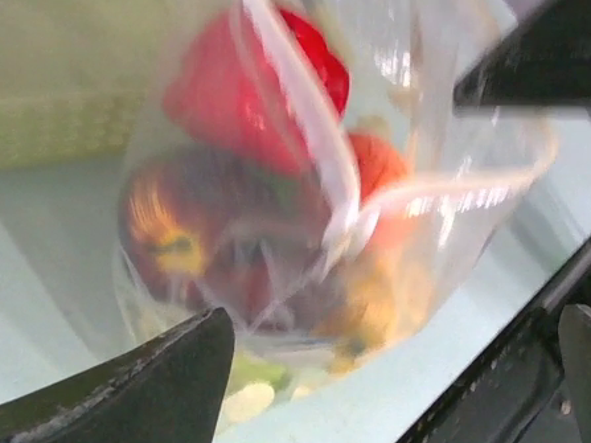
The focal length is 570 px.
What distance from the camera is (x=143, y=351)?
118 mm

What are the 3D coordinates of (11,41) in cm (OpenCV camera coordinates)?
(-18.0, -11.6, 41.2)

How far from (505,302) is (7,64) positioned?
424mm

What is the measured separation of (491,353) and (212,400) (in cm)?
39.4

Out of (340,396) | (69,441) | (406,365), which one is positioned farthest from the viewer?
(406,365)

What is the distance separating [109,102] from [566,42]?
242 mm

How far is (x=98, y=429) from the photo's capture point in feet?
0.296

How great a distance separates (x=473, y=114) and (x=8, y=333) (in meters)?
0.273

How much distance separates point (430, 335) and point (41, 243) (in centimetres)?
28.2

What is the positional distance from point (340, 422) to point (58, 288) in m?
0.196

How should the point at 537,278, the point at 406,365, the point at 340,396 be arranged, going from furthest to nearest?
1. the point at 537,278
2. the point at 406,365
3. the point at 340,396

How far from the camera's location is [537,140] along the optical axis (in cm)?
23.1

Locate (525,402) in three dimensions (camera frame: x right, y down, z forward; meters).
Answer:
(0.196, 0.156, 0.456)

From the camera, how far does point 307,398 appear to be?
0.389 metres

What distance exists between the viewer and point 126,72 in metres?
0.435

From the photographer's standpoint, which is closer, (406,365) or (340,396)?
(340,396)

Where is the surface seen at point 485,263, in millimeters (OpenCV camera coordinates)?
(178, 39, 510)

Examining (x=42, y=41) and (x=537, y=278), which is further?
(x=537, y=278)

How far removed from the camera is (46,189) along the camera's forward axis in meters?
0.381

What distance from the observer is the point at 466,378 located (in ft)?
1.483

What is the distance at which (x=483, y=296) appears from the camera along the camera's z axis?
493mm

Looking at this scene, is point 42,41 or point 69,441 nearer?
point 69,441

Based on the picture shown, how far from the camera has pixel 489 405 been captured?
1.447ft
